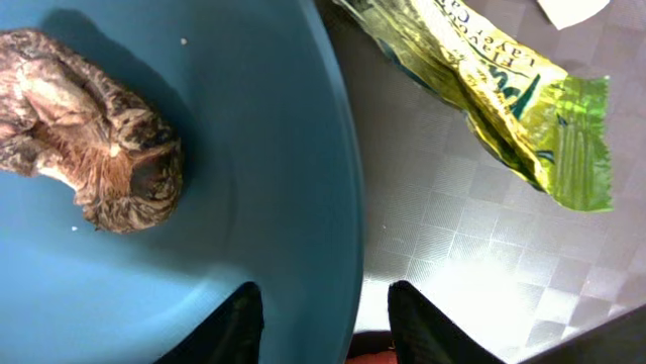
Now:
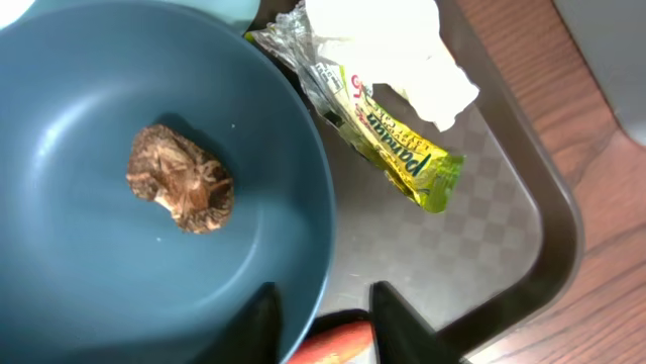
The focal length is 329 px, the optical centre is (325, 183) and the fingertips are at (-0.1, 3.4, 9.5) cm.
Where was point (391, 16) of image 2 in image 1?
out of view
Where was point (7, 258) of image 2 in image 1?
out of view
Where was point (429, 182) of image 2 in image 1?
[549, 134]
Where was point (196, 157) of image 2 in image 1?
[105, 99]
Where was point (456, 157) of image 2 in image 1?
[589, 80]
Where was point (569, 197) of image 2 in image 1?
out of view
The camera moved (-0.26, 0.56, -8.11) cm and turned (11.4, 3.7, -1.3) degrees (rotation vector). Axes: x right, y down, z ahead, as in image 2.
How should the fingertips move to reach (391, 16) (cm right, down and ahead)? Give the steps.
Same point in image 1: out of view, so can't triangulate
Depth by eye ≈ 16.4 cm
Right of the camera = (x − centre x) × depth / focal length = (391 − 325) × 16.4 / 329 = 3.3 cm
Down from the camera = (y − centre y) × depth / focal length = (16 − 183) × 16.4 / 329 = -8.3 cm
Offset = (right, down, depth) − fingertips = (3.3, -8.3, 16.4) − (-0.1, 3.4, 9.5) = (3.4, -11.7, 6.9) cm
If I closed now, would that point be between the fingertips? no
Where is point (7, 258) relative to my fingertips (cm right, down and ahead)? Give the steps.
Same point in image 1: out of view, so can't triangulate
Depth by eye ≈ 17.4 cm
Right of the camera ≈ -17.0 cm
Down from the camera ≈ 4.0 cm
Offset = (right, down, depth) − fingertips = (-17.0, 4.0, 17.4) − (-0.1, 3.4, 9.5) = (-16.9, 0.6, 7.9) cm
If I closed now, would that point be between the fingertips? no
